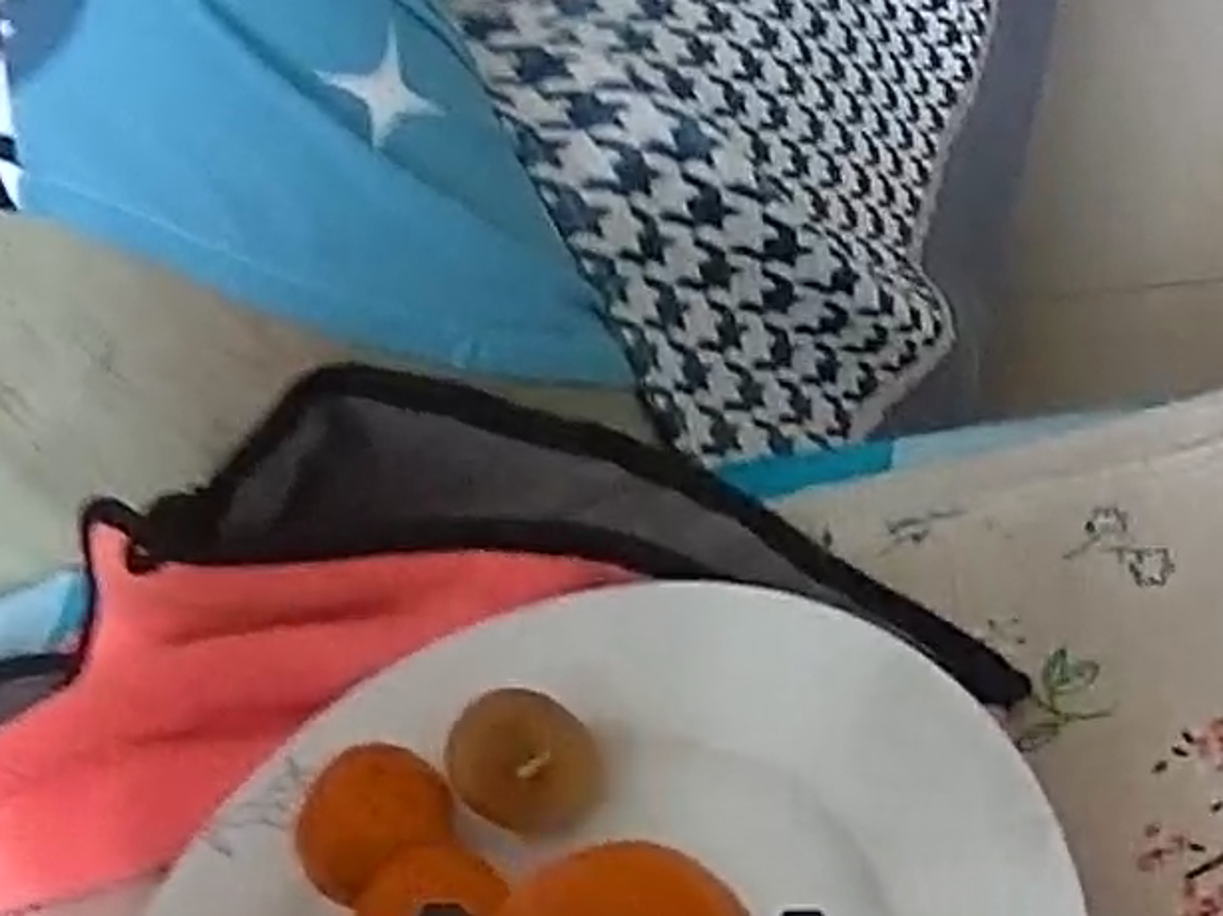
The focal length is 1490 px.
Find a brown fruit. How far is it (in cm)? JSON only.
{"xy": [518, 751], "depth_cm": 26.9}
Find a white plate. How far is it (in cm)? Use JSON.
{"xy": [773, 733], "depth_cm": 26.5}
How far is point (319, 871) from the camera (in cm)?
27.3
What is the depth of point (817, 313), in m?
0.474
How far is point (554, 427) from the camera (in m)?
0.363
